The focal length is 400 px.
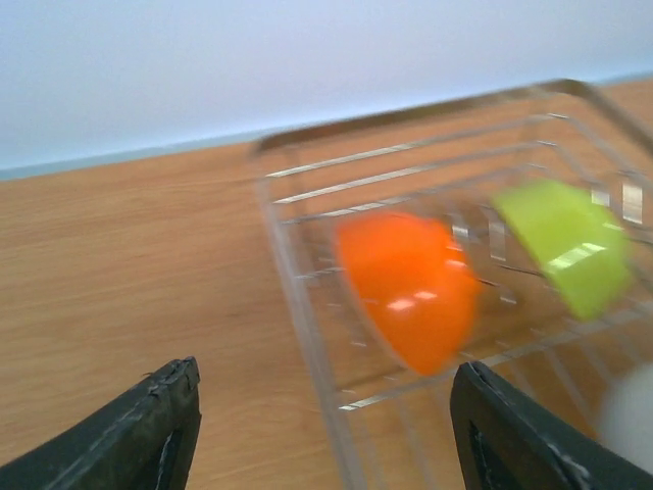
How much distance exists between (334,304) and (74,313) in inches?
8.80

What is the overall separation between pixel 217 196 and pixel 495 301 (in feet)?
0.956

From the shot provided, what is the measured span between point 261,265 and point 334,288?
0.232ft

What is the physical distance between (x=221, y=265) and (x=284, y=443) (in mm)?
164

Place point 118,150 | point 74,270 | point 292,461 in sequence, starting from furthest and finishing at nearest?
point 118,150 > point 74,270 > point 292,461

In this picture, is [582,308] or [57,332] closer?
[582,308]

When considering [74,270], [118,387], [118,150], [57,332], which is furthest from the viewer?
[118,150]

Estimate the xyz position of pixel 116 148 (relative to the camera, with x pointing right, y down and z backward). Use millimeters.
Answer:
(-249, -113, -478)

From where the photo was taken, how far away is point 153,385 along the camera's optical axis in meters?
0.076

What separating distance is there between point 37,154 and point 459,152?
49.1 centimetres

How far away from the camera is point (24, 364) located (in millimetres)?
314

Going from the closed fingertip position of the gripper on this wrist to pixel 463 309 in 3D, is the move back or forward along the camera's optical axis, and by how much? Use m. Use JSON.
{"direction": "forward", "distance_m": 0.131}

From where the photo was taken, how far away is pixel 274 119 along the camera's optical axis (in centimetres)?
50.3

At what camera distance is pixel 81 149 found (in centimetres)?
46.8

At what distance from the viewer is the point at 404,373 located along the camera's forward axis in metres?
0.311

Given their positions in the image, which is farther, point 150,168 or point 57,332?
point 150,168

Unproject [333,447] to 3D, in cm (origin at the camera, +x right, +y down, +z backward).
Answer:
(0.7, 14.4, -27.7)

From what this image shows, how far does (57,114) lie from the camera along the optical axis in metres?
0.429

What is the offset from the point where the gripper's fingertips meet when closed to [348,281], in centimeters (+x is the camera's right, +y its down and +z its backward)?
(1.4, -1.1, -13.8)

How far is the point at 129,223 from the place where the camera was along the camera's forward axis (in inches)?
15.88

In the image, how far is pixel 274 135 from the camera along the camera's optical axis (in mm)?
325

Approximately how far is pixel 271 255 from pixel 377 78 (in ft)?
0.884

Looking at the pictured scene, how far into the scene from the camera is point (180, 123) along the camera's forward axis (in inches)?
18.66

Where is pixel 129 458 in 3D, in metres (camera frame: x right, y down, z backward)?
(-0.031, 0.035, -0.063)

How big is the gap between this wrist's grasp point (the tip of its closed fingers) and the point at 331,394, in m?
0.215

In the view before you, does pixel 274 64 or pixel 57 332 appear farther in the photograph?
pixel 274 64

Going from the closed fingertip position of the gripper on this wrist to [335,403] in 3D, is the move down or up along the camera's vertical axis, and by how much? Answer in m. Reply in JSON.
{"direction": "down", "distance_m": 0.086}
